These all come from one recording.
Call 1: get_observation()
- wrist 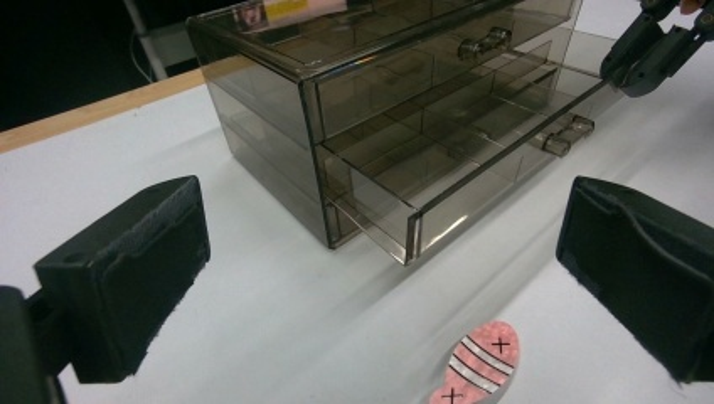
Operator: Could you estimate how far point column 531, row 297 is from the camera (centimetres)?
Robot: 18
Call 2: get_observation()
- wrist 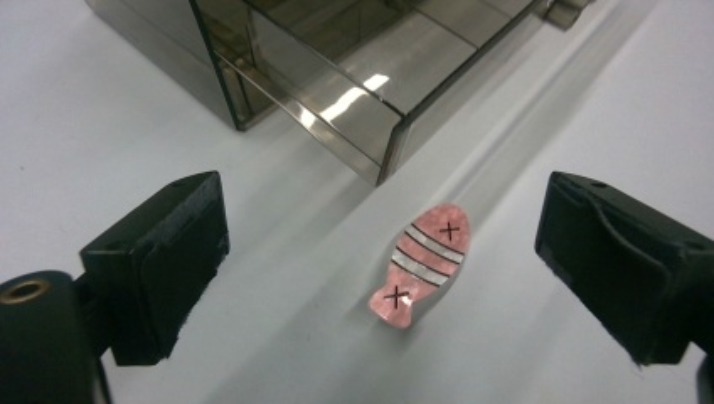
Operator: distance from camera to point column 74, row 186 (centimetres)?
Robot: 15
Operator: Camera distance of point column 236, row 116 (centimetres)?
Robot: 15
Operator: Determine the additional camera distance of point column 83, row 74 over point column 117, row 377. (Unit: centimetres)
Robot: 7
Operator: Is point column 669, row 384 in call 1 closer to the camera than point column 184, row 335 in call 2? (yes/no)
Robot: No
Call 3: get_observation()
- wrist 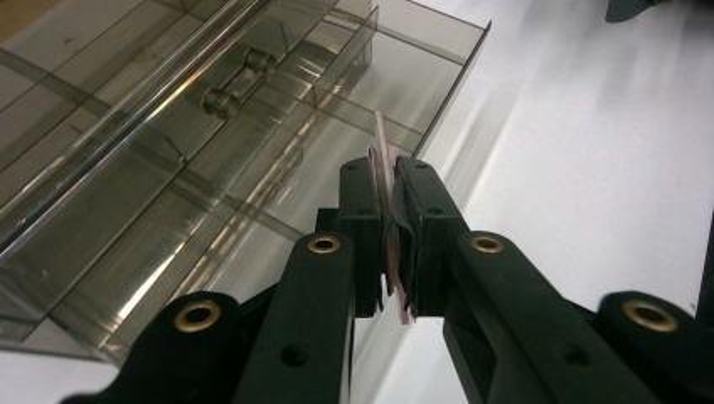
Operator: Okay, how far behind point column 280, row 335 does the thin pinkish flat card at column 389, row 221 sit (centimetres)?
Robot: 4
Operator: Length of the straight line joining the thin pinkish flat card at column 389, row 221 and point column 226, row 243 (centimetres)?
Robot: 13
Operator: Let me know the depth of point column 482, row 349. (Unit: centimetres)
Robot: 7
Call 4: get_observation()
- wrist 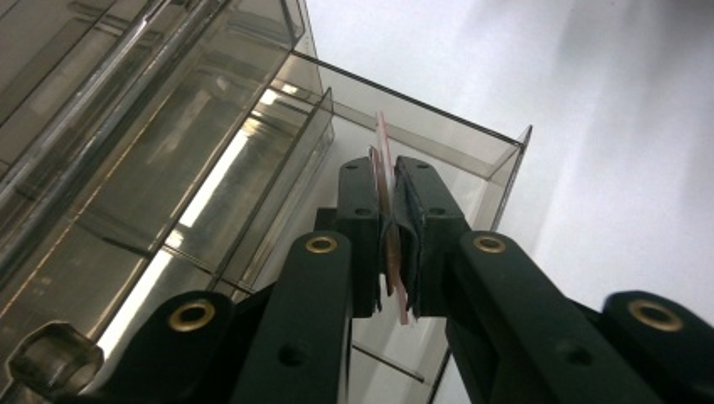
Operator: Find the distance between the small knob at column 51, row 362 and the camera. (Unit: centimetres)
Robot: 7
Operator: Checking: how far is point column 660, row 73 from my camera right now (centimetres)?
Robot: 18
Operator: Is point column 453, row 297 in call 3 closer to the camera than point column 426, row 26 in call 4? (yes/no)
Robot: Yes
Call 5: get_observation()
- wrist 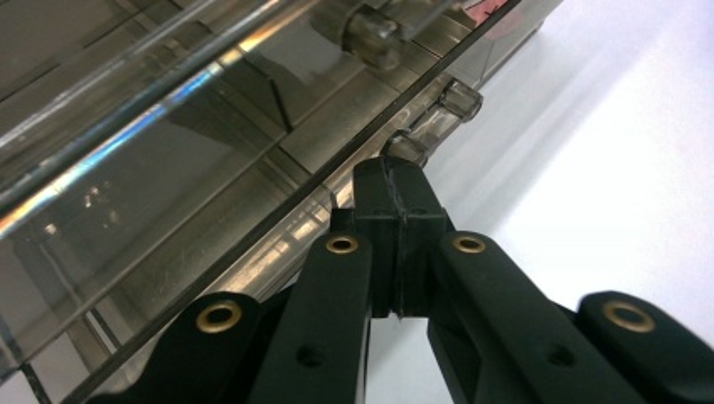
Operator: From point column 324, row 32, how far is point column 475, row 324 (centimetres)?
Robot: 6
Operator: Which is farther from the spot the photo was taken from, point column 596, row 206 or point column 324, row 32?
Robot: point column 596, row 206
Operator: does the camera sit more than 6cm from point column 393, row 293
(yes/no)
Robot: Yes
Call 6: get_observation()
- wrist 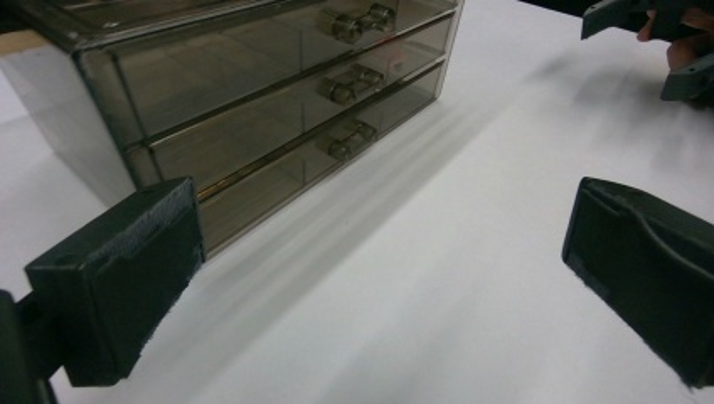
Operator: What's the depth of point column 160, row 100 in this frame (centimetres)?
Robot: 12
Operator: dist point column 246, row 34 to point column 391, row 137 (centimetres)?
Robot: 14
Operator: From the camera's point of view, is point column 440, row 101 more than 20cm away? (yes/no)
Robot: Yes
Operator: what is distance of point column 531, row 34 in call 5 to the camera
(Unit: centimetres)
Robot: 18
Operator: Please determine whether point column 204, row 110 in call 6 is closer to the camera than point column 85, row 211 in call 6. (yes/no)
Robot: Yes
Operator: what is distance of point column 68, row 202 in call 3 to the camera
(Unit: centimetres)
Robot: 11
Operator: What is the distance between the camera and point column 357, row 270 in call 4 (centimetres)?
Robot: 8
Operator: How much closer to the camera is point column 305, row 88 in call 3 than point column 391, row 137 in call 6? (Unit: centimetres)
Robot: 5
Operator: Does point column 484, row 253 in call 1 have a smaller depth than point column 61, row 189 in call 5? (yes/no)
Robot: No
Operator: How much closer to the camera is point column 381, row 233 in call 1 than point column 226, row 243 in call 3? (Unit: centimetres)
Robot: 3
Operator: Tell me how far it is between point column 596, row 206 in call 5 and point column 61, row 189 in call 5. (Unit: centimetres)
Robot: 17
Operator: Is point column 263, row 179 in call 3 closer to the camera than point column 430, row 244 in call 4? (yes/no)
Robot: No
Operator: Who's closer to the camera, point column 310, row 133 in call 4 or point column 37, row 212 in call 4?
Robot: point column 37, row 212 in call 4
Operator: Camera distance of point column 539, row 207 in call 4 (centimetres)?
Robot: 16
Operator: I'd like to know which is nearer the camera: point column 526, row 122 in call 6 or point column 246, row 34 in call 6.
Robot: point column 246, row 34 in call 6
